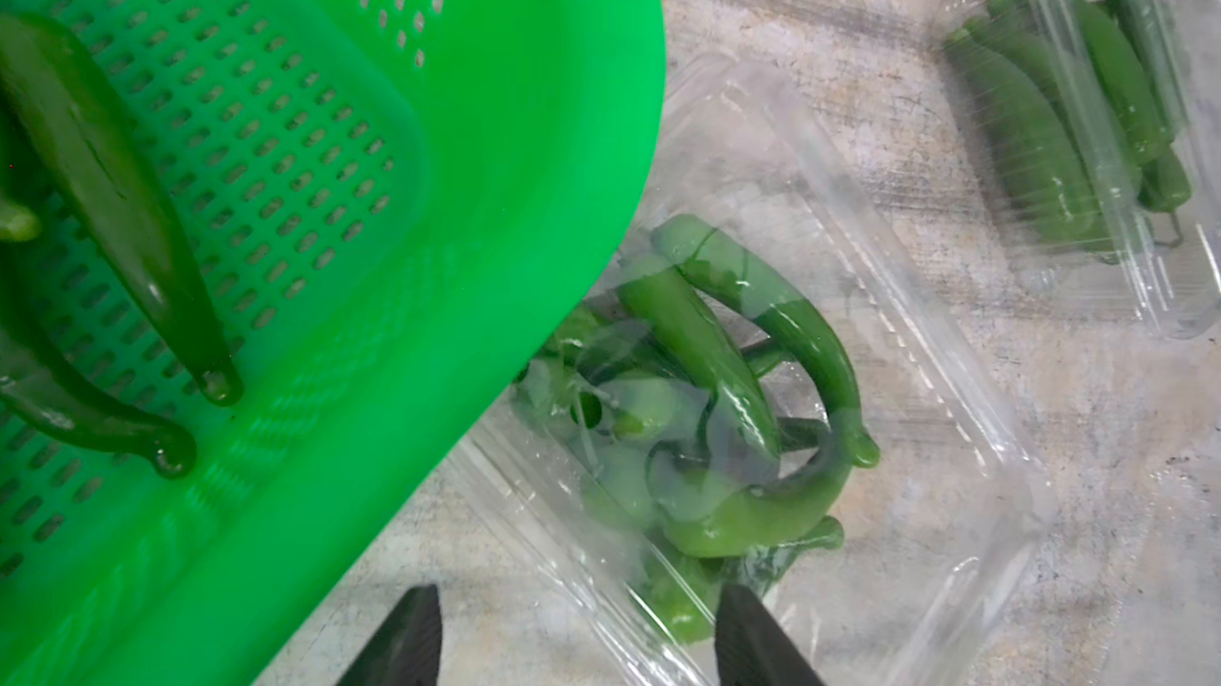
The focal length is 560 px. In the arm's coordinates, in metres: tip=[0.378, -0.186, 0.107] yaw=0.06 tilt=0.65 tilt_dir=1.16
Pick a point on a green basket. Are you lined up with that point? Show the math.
Green basket: pixel (365, 7)
Going straight down, the gripper lands at: (488, 500)
Error right in the picture ≈ -0.042 m
Error up in the picture ≈ 0.138 m
Picture right, in the arm's axes = (cos(yaw), sin(yaw)) = (cos(0.06), sin(0.06)) = (0.998, 0.060)
Picture up, in the arm's axes = (-sin(yaw), cos(yaw)) = (-0.060, 0.998)
Move = error right · picture right + error up · picture up = -0.042 · (0.998, 0.060) + 0.138 · (-0.060, 0.998) = (-0.050, 0.135) m
New position = tip + move = (0.378, -0.186) + (-0.050, 0.135) = (0.328, -0.051) m
Distance to move = √((-0.050)² + 0.135²) = 0.144 m
Lined up (within 0.02 m)? 0.144 ≥ 0.02, so no
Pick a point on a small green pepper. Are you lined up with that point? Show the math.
Small green pepper: pixel (59, 93)
Going straight down, the gripper lands at: (488, 500)
Error right in the picture ≈ -0.108 m
Error up in the picture ≈ 0.102 m
Picture right, in the arm's axes = (cos(yaw), sin(yaw)) = (cos(0.06), sin(0.06)) = (0.998, 0.060)
Picture up, in the arm's axes = (-sin(yaw), cos(yaw)) = (-0.060, 0.998)
Move = error right · picture right + error up · picture up = -0.108 · (0.998, 0.060) + 0.102 · (-0.060, 0.998) = (-0.114, 0.095) m
New position = tip + move = (0.378, -0.186) + (-0.114, 0.095) = (0.264, -0.091) m
Distance to move = √((-0.114)² + 0.095²) = 0.148 m
Lined up (within 0.02 m)? 0.148 ≥ 0.02, so no
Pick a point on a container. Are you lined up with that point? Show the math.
Container: pixel (886, 606)
Going straight down, the gripper lands at: (488, 500)
Error right in the picture ≈ 0.165 m
Error up in the picture ≈ -0.052 m
Picture right, in the arm's axes = (cos(yaw), sin(yaw)) = (cos(0.06), sin(0.06)) = (0.998, 0.060)
Picture up, in the arm's axes = (-sin(yaw), cos(yaw)) = (-0.060, 0.998)
Move = error right · picture right + error up · picture up = 0.165 · (0.998, 0.060) + (-0.052) · (-0.060, 0.998) = (0.168, -0.042) m
New position = tip + move = (0.378, -0.186) + (0.168, -0.042) = (0.546, -0.228) m
Distance to move = √(0.168² + (-0.042)²) = 0.173 m
Lined up (within 0.02 m)? 0.173 ≥ 0.02, so no
